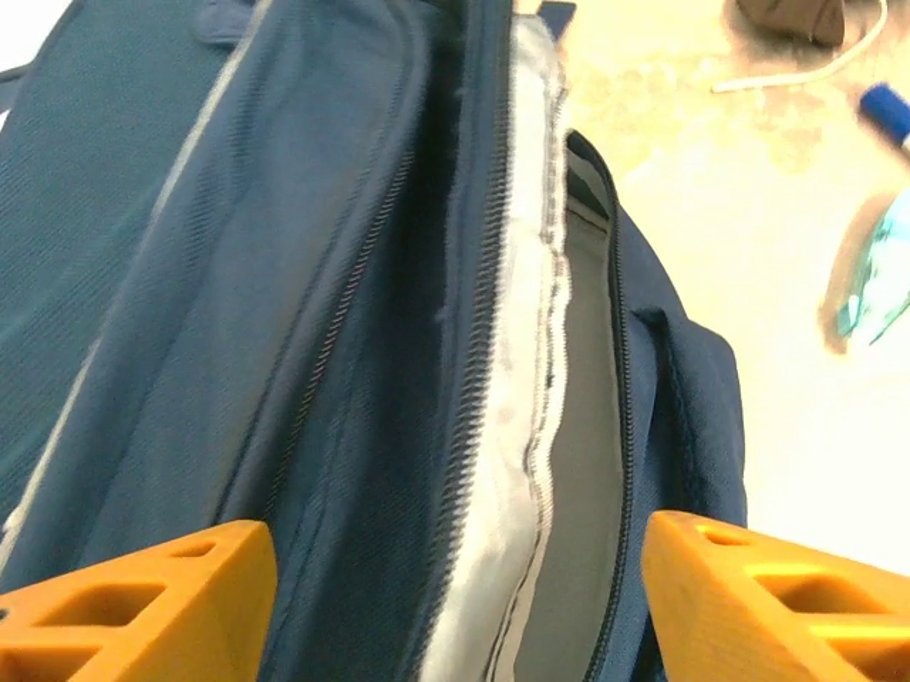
(1) In this image, is the teal marker at (870, 277) less than 10 cm from the tips of the fingers? Return a boolean.
Solution: false
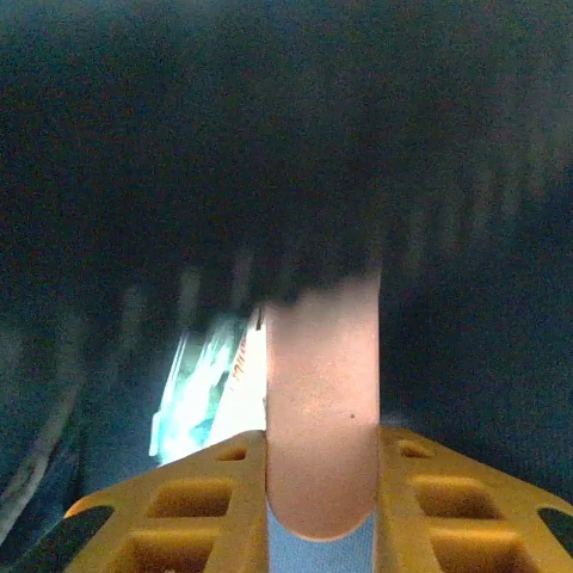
(2) In this image, is the pink stick less than 5 cm from the tips of the fingers? Return a boolean.
Solution: true
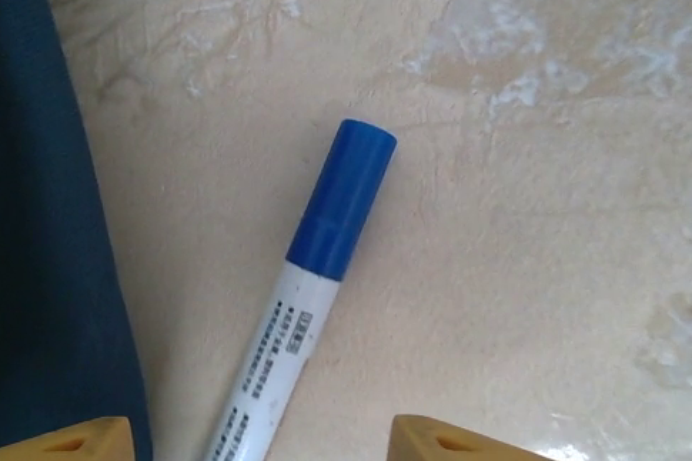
(3) In this image, is the blue-capped marker at (298, 344) less than 6.4 cm from the tips of the fingers? Return a boolean.
Solution: true
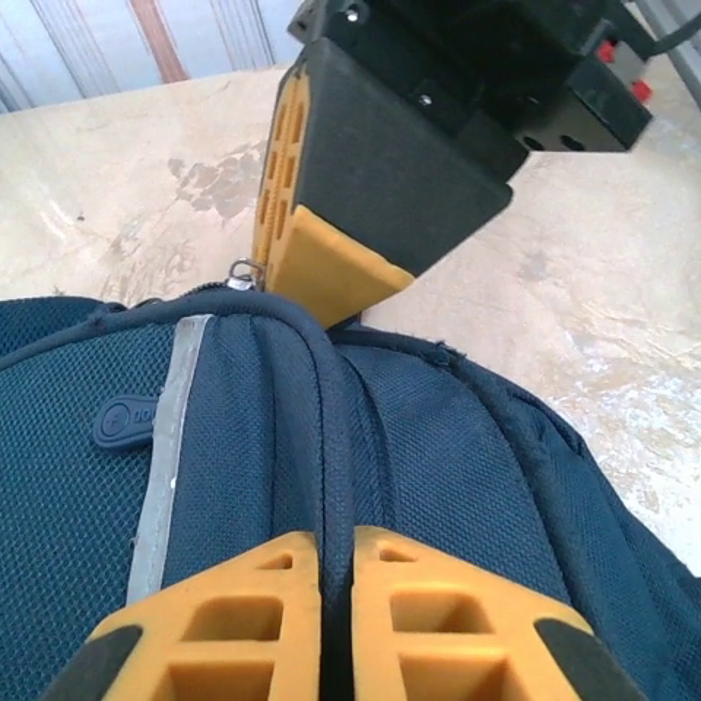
(4) In this image, is the backpack at (43, 482) less than 17 cm from the tips of the fingers? Return a boolean.
Solution: true
